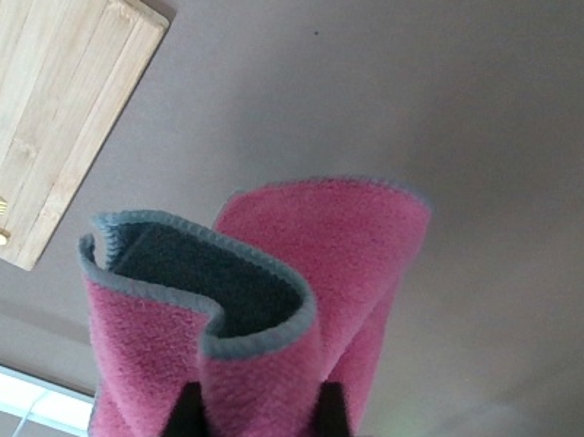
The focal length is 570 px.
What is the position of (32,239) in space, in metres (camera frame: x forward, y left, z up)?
(0.558, 0.255, -0.021)

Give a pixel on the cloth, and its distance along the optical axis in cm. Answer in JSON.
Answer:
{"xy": [275, 292], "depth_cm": 17.2}

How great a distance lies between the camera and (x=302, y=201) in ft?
0.770

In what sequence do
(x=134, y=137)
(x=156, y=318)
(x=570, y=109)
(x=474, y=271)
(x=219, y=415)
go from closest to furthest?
(x=219, y=415)
(x=156, y=318)
(x=570, y=109)
(x=134, y=137)
(x=474, y=271)

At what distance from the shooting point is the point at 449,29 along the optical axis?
37.3cm

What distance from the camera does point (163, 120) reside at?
1.483ft

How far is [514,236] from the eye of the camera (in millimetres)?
480

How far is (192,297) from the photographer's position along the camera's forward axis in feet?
0.556

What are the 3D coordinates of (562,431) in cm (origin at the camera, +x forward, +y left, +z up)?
(66.1, -32.0, -25.2)

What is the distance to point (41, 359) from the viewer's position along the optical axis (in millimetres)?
716

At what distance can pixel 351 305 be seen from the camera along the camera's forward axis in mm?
194

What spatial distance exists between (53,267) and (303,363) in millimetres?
516

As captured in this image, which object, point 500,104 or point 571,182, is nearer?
point 500,104

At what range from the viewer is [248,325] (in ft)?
0.580

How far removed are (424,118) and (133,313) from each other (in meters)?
0.306

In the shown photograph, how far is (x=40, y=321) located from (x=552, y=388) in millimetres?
584

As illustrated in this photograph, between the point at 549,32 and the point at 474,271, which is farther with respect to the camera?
the point at 474,271

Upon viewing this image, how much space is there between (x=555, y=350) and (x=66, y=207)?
50.0 cm
